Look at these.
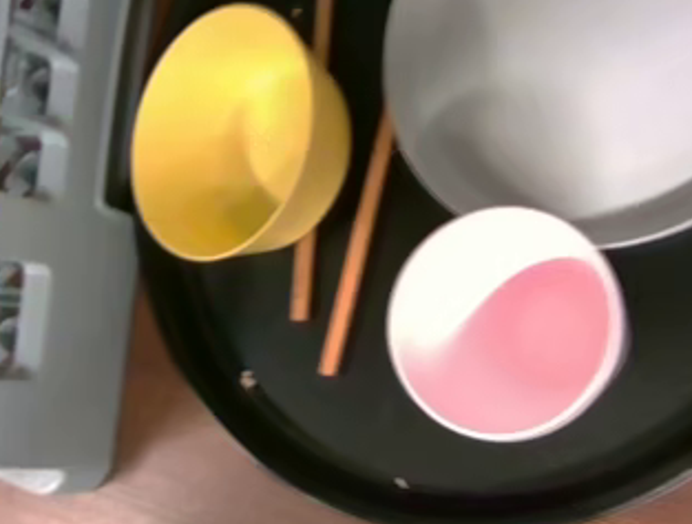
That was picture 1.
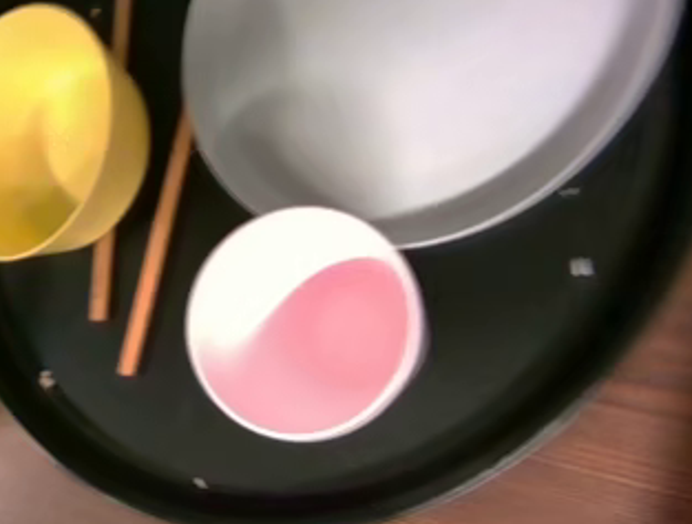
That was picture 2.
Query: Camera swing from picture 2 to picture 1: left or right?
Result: Left.
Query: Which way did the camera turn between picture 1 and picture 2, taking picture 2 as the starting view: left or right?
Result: Left.
